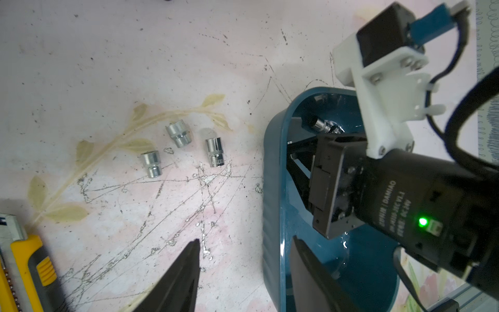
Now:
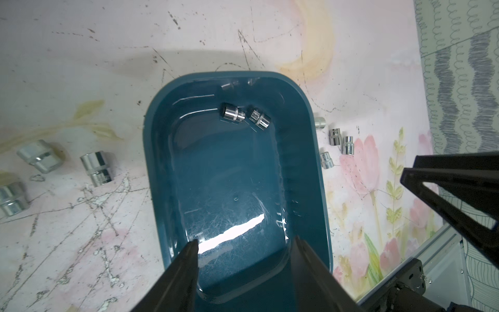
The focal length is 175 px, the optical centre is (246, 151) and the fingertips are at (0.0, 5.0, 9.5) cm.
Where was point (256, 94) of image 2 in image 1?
[338, 112]
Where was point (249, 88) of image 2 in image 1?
[335, 105]
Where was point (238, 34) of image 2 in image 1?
[330, 55]
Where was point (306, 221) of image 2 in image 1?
[367, 246]
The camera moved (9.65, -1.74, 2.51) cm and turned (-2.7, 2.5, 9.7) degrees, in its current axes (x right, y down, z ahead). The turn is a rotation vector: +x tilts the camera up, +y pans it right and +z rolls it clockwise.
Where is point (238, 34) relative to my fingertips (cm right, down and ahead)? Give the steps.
Same point in image 1: (330, 55)
Lens distortion: small
Without the rotation = (330, 55) rotated by (2.7, -2.5, -9.7) degrees = (305, 33)
Disparity in x = 305 − 238 = 67 px
Pixels from centre = 305 − 246 = 59 px
Depth = (focal length × move right − pixels from centre × move ahead) / disparity = (175 × 9.65 − 59 × 2.51) / 67 = (1688.75 − 148.09) / 67 = 1540.66 / 67 = 23.0 cm
Right of the camera ≈ -0.9 cm
Down from the camera ≈ -14.5 cm
From the fingertips = (right, down, depth) − fingertips = (-0.9, -14.5, 23.0) − (0.0, 5.0, 9.5) = (-0.9, -19.5, 13.5) cm
Between the fingers? no
